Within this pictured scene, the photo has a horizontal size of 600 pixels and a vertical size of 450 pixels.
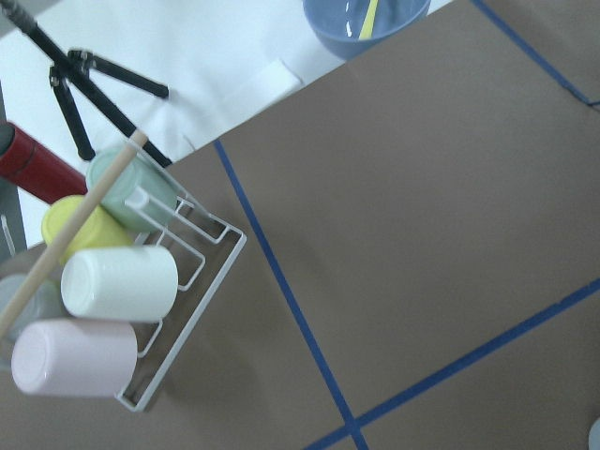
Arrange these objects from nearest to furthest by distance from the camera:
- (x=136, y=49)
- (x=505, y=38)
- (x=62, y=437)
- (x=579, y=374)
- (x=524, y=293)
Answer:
(x=579, y=374) → (x=524, y=293) → (x=62, y=437) → (x=505, y=38) → (x=136, y=49)

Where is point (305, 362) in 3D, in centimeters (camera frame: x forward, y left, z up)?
(46.4, -0.5, -14.3)

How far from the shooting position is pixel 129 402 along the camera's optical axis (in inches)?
19.41

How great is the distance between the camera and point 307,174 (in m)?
0.552

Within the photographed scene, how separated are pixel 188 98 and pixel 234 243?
38.4 cm

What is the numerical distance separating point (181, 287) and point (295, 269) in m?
0.141

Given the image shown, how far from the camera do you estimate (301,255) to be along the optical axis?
512 mm

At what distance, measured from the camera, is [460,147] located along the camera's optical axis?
51.5 centimetres

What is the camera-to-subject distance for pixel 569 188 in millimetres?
465

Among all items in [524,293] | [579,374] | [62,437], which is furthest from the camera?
[62,437]

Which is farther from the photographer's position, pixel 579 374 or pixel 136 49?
pixel 136 49

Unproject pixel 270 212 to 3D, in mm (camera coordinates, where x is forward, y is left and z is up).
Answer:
(544, 38, 19)

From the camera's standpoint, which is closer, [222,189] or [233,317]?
[233,317]

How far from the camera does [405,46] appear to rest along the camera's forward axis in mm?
589

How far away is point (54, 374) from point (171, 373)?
0.153m

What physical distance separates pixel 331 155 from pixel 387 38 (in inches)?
7.58

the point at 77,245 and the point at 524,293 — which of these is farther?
the point at 524,293

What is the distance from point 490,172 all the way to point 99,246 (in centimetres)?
42.1

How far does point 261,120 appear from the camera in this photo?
601 mm

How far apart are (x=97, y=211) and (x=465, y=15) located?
52.4 cm

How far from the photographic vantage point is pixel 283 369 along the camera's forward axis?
467mm

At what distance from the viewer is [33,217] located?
0.782 metres

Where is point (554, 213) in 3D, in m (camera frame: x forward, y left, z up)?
(0.459, -0.268, 0.015)
